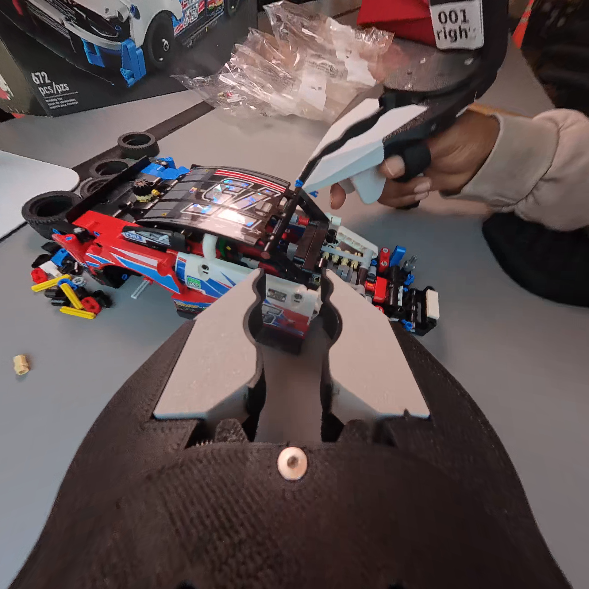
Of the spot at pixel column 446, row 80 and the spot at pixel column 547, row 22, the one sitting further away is the spot at pixel column 547, row 22.
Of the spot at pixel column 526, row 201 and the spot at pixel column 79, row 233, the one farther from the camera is the spot at pixel column 526, row 201.
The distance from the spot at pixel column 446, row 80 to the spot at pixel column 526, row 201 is 156 millimetres.
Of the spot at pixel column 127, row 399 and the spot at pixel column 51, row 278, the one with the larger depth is the spot at pixel column 51, row 278.
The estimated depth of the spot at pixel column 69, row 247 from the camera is 169 millimetres.
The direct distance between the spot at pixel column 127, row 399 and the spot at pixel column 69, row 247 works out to 162 millimetres.
